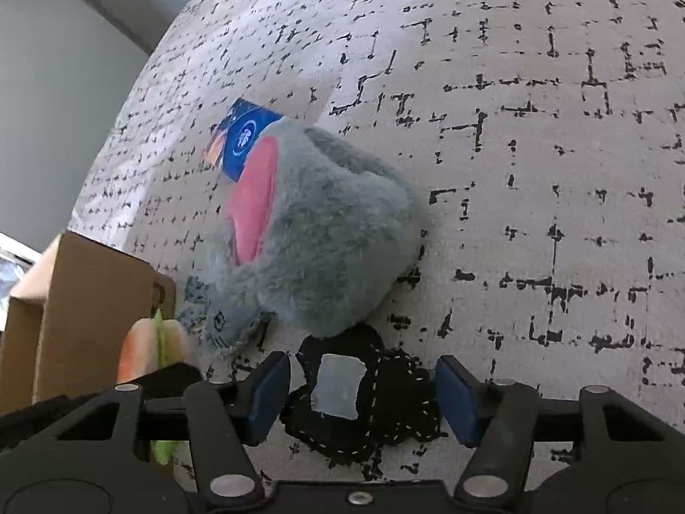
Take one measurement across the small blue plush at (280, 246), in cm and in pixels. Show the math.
True span: about 7.1 cm
Endpoints: (223, 219), (385, 295)
Span in the image = sqrt((385 - 223)^2 + (295 - 219)^2) = 179 px
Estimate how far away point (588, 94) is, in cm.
17.8
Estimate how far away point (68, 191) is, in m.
1.26
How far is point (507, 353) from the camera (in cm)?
15.6
